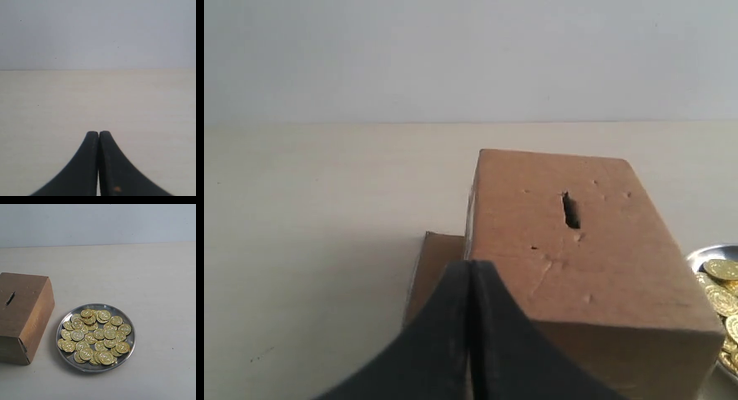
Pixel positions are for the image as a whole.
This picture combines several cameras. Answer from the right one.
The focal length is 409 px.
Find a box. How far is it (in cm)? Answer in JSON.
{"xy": [588, 240], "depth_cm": 26.7}
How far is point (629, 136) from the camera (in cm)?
66.8
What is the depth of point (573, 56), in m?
0.65
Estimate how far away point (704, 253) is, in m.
0.41
